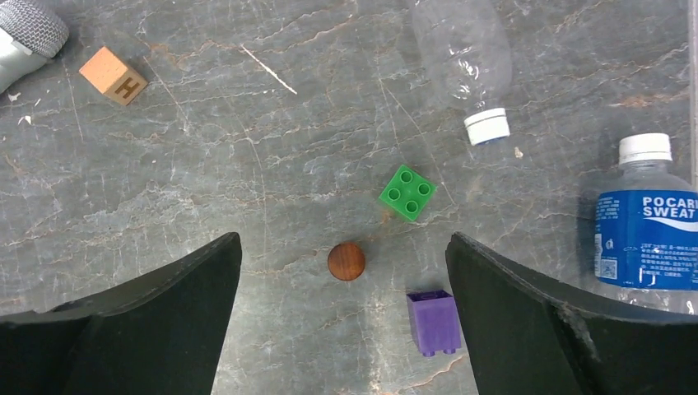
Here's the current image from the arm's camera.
**Question:** sideways move needed to align with the bottle seen at (457, 25)? Tell me briefly.
**Answer:** Roughly 8.4 centimetres right.

**Question:** Test item: indicate whether the white cap seen at (486, 123) is located left or right of the gripper. Tell me briefly.
**Answer:** Right, judging by the image.

**Question:** What forward distance along the tool axis separates the fingertips from the white cap seen at (486, 123)? Tell me briefly.
**Answer:** Looks like 13.1 centimetres.

**Question:** how far till the fingertips are even with the bottle seen at (457, 25)
Answer in a sentence.
**Answer:** The bottle seen at (457, 25) is 18.9 centimetres ahead.

